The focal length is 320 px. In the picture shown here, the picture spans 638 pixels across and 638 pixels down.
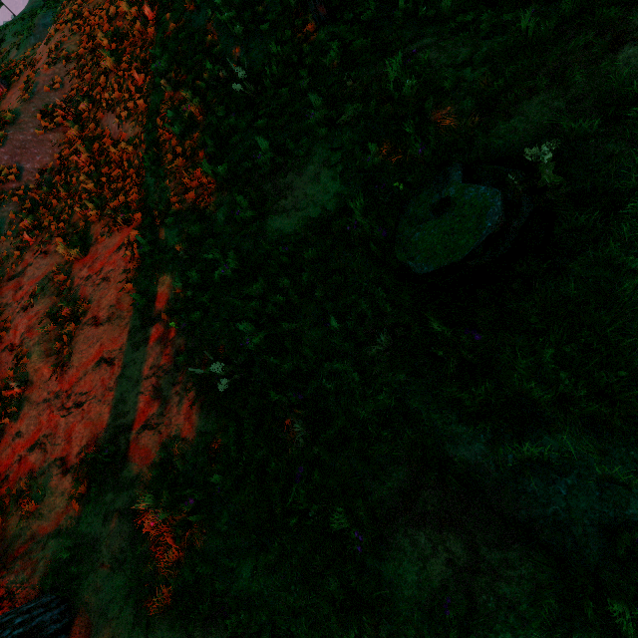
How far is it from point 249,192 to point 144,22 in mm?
8044

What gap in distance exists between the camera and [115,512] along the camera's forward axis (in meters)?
5.10

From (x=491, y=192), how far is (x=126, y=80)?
11066mm

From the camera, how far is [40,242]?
32.6 feet

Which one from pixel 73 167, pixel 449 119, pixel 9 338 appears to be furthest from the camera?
pixel 73 167

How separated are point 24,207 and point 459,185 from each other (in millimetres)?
13597

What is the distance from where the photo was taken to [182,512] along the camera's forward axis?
4.53 metres

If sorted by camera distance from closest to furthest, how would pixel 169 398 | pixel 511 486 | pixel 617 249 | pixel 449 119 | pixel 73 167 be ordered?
pixel 617 249 < pixel 511 486 < pixel 449 119 < pixel 169 398 < pixel 73 167

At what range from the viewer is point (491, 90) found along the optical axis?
3779 millimetres

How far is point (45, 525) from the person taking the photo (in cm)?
556

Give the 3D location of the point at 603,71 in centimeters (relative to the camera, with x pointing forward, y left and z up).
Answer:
(311, -278, 242)

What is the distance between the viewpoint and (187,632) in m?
3.84

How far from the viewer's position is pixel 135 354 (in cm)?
644

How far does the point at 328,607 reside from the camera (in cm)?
340

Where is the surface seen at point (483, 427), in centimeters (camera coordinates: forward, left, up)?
(309, -160, -105)

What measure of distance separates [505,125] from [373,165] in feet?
5.53

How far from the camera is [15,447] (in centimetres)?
680

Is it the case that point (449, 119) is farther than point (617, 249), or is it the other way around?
point (449, 119)

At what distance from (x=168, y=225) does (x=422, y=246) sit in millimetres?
5573

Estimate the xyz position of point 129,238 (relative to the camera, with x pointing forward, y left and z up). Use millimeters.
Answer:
(7906, 4707, 1989)

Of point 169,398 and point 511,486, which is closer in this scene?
point 511,486

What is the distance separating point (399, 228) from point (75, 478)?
6928 millimetres

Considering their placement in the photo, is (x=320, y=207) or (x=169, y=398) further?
(x=169, y=398)
